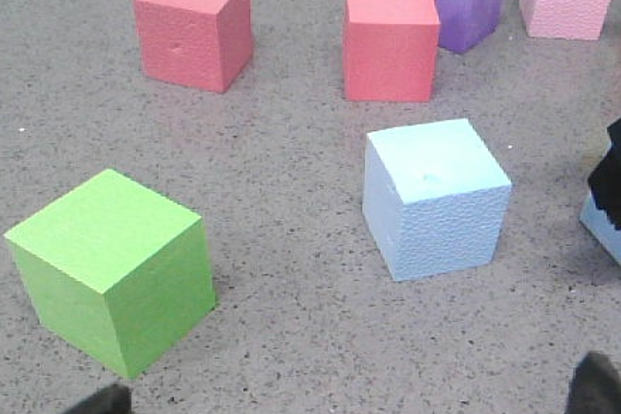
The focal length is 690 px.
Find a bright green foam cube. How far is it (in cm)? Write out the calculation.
Location: (111, 257)
Opposite edges: (70, 191), (170, 347)
Apparent size = sqrt((170 - 70)^2 + (347 - 191)^2) = 185 px
Actual size: about 8.6 cm
Distance from the camera = focal length * actual size / apparent size = 690 * 8.6 / 185 = 32.1 cm
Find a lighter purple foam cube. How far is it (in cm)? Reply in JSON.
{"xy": [468, 3], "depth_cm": 52.9}
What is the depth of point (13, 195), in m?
0.413
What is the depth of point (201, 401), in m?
0.324
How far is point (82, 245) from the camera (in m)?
0.302
